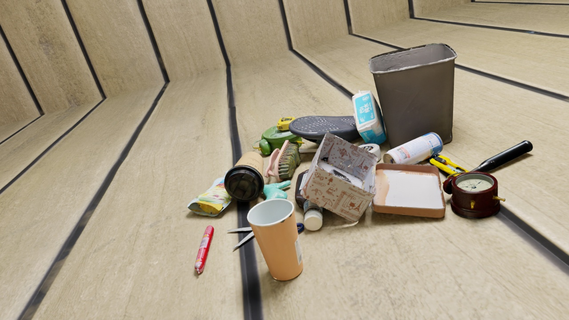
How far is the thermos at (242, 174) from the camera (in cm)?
97.5
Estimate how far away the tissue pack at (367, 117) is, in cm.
108.7
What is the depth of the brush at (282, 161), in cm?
105.2
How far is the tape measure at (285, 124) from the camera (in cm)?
120.6
